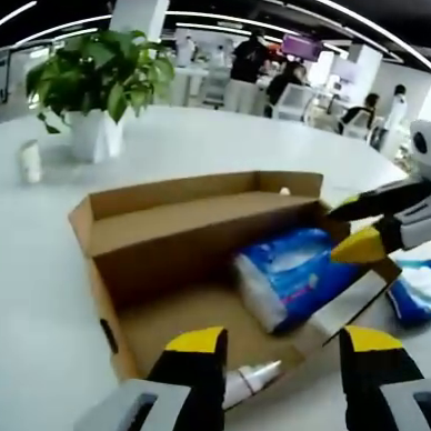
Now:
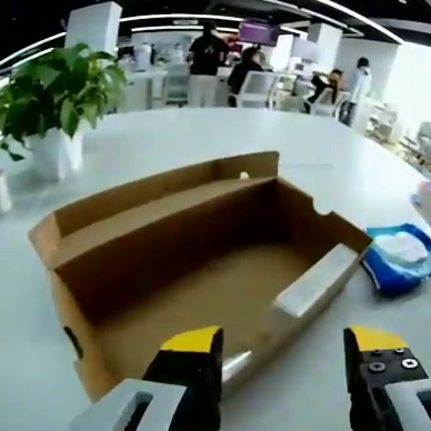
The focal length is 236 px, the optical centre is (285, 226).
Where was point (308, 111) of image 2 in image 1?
[341, 132]
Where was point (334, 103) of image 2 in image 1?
[369, 127]
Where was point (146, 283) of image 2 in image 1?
[178, 283]
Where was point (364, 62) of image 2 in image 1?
[401, 90]
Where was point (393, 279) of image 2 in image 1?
[413, 310]
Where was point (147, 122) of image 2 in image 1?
[184, 119]
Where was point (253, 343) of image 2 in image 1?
[279, 356]
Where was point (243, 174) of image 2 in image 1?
[284, 191]
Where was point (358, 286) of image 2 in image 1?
[381, 313]
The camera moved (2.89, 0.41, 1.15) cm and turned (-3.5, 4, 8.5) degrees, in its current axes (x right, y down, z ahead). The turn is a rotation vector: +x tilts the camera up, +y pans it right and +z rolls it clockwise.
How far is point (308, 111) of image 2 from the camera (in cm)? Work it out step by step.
In image 1: (341, 132)
Lens distortion: too large to triangulate
Depth: about 303.8 cm
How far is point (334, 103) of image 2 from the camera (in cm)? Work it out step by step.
In image 1: (369, 127)
Lens distortion: too large to triangulate
Depth: about 293.8 cm
